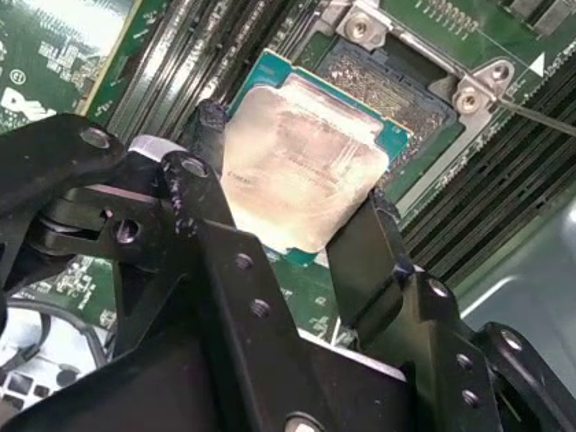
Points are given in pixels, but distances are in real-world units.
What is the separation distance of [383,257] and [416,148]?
0.250 feet

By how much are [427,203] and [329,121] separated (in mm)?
92

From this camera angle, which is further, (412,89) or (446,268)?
(446,268)

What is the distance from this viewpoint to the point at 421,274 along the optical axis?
0.125 meters

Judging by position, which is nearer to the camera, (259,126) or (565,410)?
(565,410)

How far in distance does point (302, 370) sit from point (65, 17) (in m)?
0.147

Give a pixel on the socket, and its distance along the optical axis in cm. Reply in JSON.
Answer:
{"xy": [405, 87], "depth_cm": 18.5}

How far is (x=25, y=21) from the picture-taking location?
0.552 ft

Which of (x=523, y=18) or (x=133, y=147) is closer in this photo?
(x=133, y=147)

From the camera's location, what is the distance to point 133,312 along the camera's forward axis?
0.100 metres

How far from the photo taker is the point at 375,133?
143 mm

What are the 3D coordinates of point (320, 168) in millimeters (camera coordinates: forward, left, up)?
(147, -8, 13)

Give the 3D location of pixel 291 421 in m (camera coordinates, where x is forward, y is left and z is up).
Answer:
(0.064, 0.000, -0.024)

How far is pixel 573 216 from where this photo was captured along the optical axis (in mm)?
218

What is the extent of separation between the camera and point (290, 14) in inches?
6.73

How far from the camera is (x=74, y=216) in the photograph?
0.098 m

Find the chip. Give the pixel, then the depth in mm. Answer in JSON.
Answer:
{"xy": [302, 162], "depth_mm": 146}

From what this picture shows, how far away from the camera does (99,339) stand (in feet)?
0.768

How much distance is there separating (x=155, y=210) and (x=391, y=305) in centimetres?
5.5
